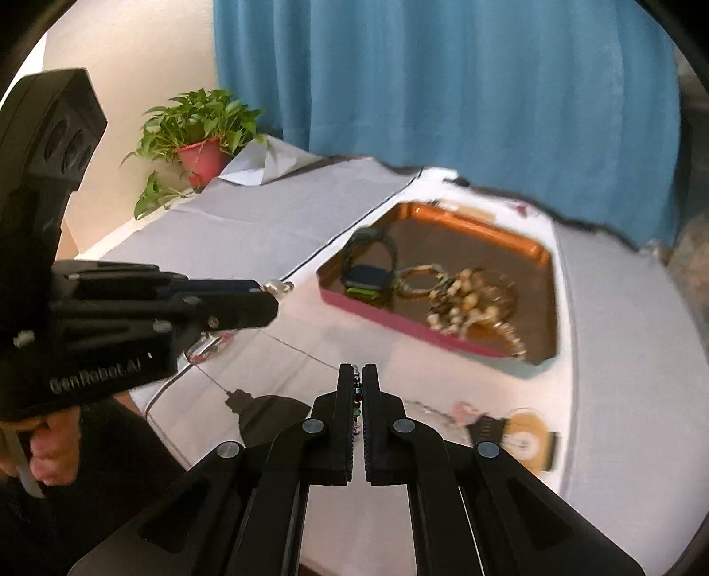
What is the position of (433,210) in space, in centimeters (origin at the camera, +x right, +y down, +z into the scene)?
(13.0, -14.9, 42.4)

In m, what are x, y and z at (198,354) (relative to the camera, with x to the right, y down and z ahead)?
(-0.149, 0.052, 0.227)

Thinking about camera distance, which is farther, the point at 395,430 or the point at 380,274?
the point at 380,274

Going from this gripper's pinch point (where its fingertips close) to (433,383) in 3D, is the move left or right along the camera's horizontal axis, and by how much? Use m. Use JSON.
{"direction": "right", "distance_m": 0.060}

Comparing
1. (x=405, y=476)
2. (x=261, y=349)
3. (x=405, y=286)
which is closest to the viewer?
(x=405, y=476)

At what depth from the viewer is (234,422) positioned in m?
0.178

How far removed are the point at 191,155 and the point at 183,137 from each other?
0.071 metres

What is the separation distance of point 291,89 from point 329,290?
2.134 ft

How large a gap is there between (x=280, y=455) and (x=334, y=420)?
25 millimetres

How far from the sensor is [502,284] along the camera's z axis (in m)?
0.290

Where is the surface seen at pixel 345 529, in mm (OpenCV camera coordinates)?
(-6, 139, 122)

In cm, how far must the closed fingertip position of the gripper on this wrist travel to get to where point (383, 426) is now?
4.8

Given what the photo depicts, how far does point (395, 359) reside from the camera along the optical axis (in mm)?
221

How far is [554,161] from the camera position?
0.372 m

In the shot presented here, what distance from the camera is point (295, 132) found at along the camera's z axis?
2.142ft

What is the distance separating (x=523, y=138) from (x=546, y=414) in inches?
19.79

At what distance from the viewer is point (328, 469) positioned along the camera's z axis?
0.213 feet

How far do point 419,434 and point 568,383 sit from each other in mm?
208

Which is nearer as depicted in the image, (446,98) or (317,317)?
(317,317)

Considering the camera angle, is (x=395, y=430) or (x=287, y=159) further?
(x=287, y=159)

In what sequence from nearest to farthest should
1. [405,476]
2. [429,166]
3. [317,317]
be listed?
[405,476], [317,317], [429,166]

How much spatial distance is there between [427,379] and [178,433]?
0.207 meters

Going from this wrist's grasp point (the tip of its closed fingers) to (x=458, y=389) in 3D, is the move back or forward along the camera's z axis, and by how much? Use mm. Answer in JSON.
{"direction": "forward", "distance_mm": 66}

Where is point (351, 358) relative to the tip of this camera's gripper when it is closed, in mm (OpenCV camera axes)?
(-4, 12, 95)

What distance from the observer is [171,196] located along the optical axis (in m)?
0.650

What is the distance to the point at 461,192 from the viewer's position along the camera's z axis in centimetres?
53.3

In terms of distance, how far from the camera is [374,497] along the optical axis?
0.138m
